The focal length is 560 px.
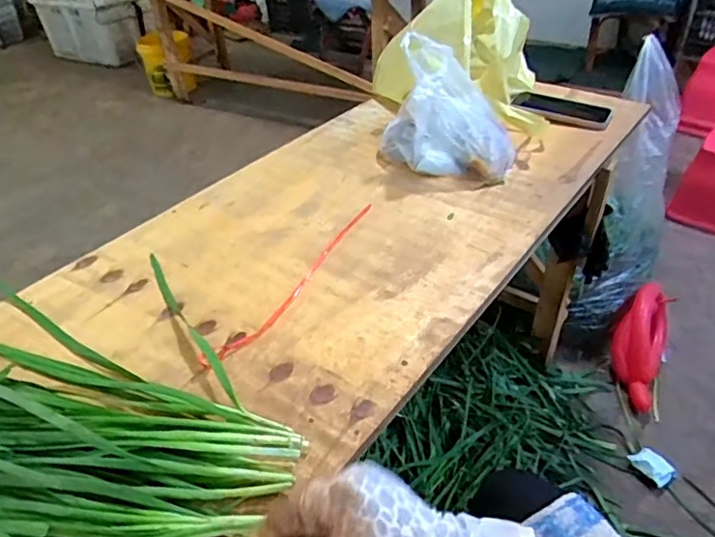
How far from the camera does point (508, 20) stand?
981 mm

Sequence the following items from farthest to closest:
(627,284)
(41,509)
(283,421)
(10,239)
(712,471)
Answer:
(10,239), (627,284), (712,471), (283,421), (41,509)

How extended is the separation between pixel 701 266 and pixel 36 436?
1.736 metres

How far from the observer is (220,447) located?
450mm

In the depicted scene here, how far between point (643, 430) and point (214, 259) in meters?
0.986

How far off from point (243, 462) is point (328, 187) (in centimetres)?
48.1

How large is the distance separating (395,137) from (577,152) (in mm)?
280

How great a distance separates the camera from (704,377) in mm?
1314

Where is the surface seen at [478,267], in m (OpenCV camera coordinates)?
(0.141, -0.002, 0.658)

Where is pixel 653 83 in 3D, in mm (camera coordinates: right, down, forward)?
(621, -388, 1183)

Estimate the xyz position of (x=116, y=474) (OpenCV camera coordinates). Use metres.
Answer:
(-0.182, 0.156, 0.426)

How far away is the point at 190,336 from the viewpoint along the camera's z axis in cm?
57.6

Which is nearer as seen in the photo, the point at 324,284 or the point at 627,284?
the point at 324,284

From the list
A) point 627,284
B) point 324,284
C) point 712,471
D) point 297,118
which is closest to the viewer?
point 324,284

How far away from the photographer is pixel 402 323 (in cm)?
59.5

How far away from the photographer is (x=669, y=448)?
1.158 metres

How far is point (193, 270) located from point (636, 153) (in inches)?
36.85

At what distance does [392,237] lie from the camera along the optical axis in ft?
2.328

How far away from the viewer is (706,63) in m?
2.119

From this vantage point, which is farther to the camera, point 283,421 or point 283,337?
point 283,337

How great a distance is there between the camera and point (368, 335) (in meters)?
0.580

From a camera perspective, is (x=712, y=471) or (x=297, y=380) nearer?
(x=297, y=380)

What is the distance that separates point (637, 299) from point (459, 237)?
0.747m
